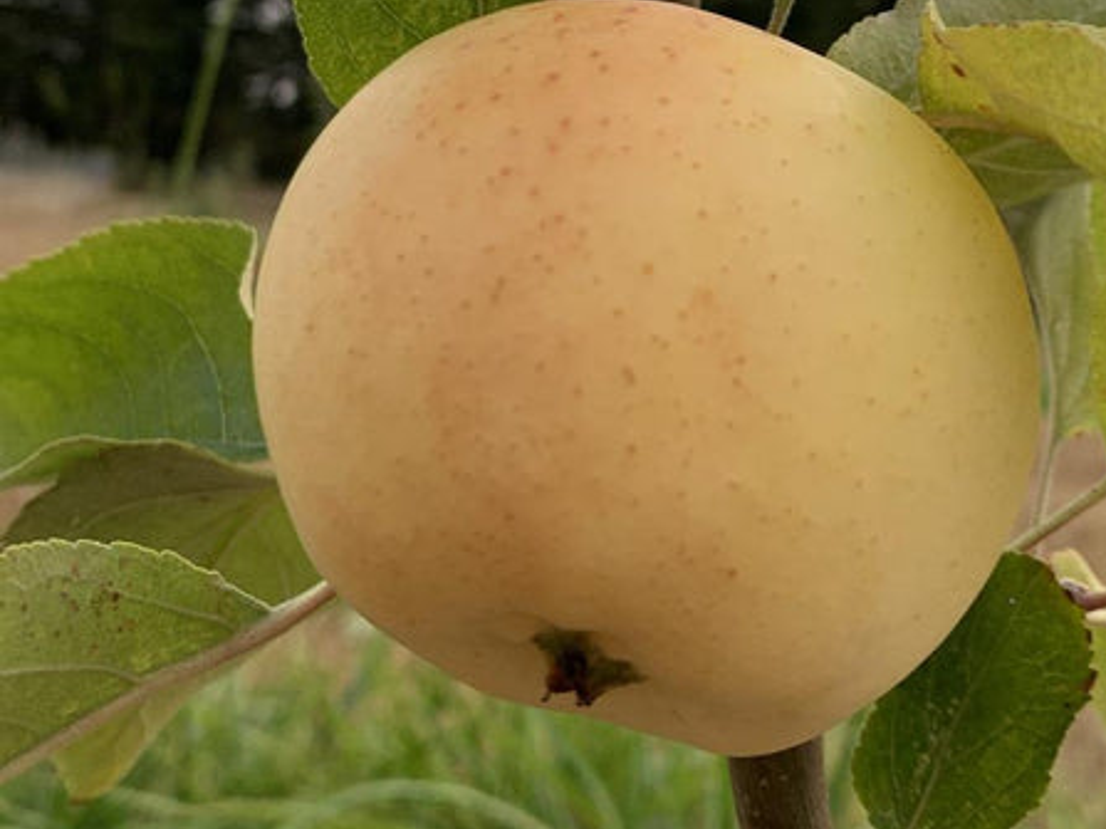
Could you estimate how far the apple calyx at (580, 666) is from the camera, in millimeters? 248
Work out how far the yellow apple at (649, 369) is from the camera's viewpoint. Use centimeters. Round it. 23
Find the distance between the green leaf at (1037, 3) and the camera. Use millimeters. 293
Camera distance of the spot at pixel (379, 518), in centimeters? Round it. 24
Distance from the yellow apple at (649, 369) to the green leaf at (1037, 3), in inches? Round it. 3
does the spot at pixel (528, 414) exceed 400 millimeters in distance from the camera no
